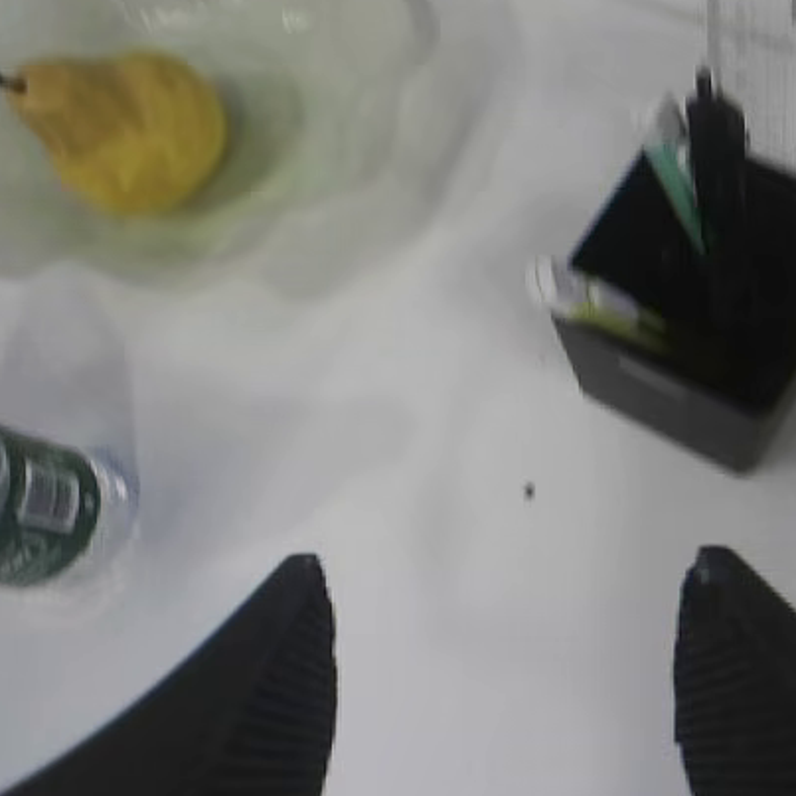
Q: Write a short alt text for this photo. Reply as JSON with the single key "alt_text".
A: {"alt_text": "A yellow pear in a pale green bowl, a clear bottle and a black box of pens on a white table, with two dark gripper fingers in front"}
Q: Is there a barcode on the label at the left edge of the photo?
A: Yes, there is a barcode.
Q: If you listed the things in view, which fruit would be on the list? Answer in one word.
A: Pear
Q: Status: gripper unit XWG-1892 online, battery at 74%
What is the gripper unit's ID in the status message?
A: XWG-1892
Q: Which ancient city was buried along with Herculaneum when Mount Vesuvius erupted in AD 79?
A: Pompeii was buried by the eruption of Mount Vesuvius in AD 79.
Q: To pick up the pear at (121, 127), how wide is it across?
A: Approximately 77 millimetres
